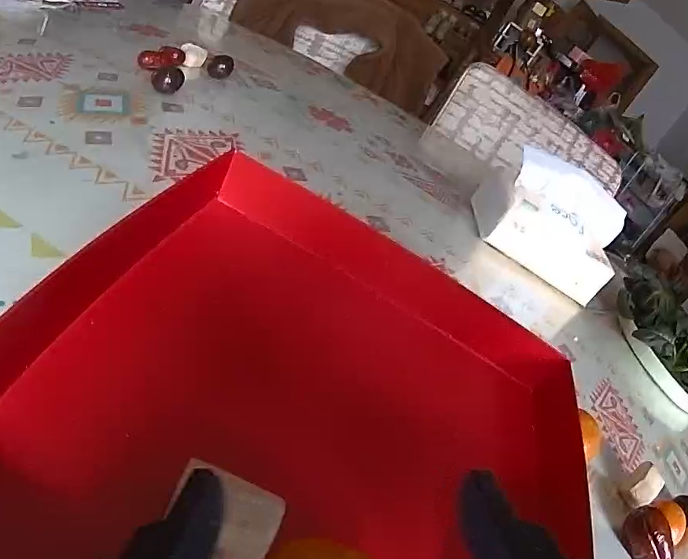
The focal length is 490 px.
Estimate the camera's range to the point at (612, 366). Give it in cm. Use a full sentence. The distance between the lens and the point at (612, 366) is 40.1 cm.
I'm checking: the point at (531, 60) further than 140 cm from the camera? yep
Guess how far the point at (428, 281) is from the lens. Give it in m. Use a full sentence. The depth of the point at (428, 281) is 0.270 m.
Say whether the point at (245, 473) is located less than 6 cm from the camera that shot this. nope
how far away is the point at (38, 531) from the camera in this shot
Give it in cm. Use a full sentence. The depth of the point at (38, 531) is 10.6 cm.
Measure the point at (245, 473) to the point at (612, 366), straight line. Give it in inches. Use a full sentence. The straight-line distance between the point at (245, 473) and the point at (612, 366) is 14.9 in.
